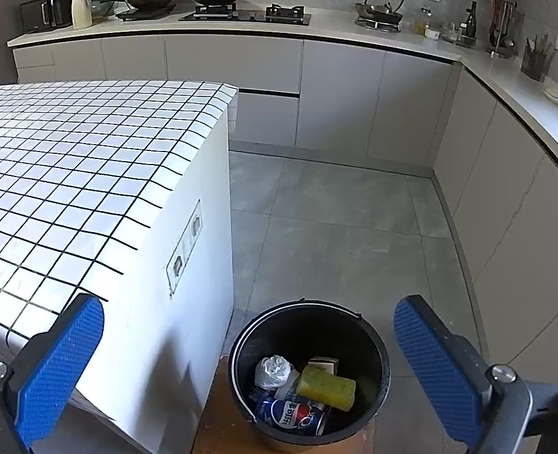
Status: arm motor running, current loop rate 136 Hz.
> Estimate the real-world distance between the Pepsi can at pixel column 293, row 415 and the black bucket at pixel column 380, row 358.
Approximately 16.1 centimetres.
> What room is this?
It is a kitchen with pale cabinets and a grey tiled floor.
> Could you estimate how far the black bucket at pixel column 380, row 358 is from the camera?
Approximately 48.8 centimetres.
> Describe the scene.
A gripper with blue textured pads is held over a black bucket containing a Pepsi can, a yellow sponge-like block and some crumpled silvery material. A white tiled counter is on the left, and pale cabinets with a light countertop run along the back and right. Cooking items sit on the far countertop.
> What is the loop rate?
136 Hz
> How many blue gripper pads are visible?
Two blue gripper pads are visible.
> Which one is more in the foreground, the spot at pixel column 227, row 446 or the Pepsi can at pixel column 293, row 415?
The Pepsi can.
